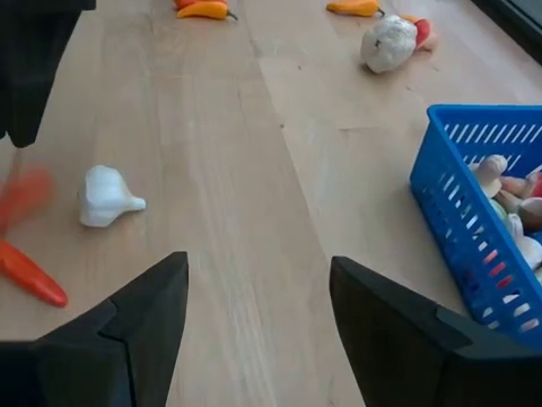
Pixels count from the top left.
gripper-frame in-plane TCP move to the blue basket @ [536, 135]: right: 19.8 cm; up: 1.3 cm
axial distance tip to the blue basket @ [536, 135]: 15.3 cm
